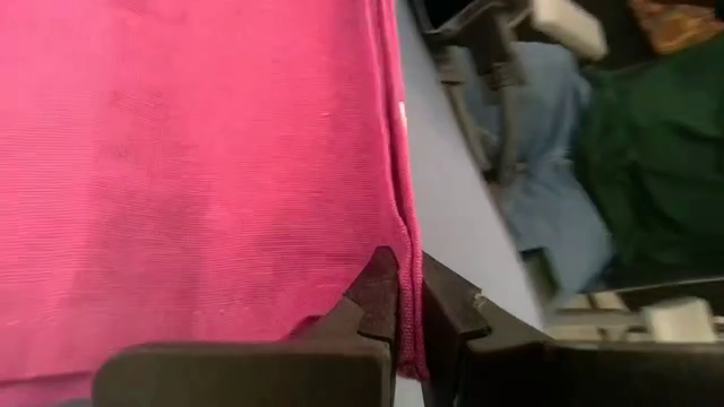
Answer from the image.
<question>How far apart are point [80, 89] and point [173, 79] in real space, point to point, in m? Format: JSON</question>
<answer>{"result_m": 0.027}</answer>
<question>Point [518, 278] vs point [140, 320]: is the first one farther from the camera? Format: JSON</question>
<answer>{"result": true}</answer>
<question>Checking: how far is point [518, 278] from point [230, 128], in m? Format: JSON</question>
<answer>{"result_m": 0.172}</answer>
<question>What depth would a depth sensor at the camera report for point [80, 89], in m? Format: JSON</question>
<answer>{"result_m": 0.114}</answer>
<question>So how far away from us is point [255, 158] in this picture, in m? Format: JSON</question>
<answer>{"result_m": 0.132}</answer>
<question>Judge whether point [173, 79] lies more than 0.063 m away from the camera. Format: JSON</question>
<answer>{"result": true}</answer>
